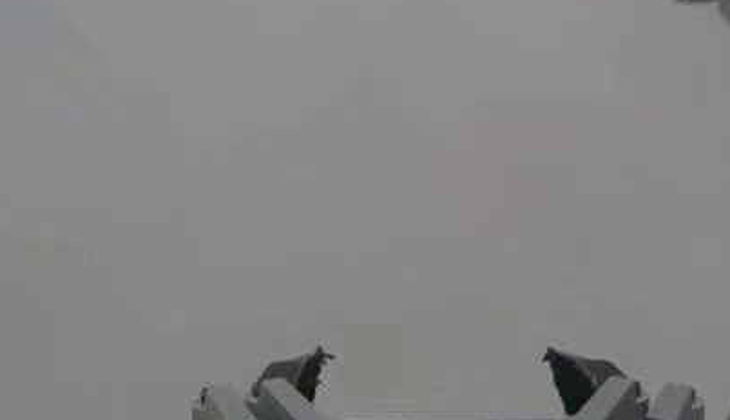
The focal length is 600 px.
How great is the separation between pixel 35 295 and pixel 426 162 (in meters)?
0.448

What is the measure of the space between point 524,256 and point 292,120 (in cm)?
29.8

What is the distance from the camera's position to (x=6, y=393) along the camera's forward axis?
0.656 m

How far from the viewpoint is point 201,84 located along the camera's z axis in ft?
2.197

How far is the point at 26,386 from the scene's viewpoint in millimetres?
656

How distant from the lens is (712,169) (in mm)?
683

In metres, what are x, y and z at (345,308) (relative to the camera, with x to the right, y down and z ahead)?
(-0.021, 0.108, 0.651)

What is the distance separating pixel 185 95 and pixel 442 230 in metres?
0.318

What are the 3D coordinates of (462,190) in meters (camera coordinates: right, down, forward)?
(0.110, -0.021, 0.665)

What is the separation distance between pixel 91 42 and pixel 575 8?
0.546 metres

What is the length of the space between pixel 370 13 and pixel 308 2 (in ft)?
0.227

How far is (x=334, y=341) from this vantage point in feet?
2.118

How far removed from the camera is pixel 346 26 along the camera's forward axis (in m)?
0.677

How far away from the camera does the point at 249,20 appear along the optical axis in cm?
67.5

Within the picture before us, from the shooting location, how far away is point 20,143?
66.9 centimetres

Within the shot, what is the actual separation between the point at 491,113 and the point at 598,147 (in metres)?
0.134

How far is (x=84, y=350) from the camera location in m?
0.656

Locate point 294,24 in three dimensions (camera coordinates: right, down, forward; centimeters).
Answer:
(-7.7, -20.4, 67.4)
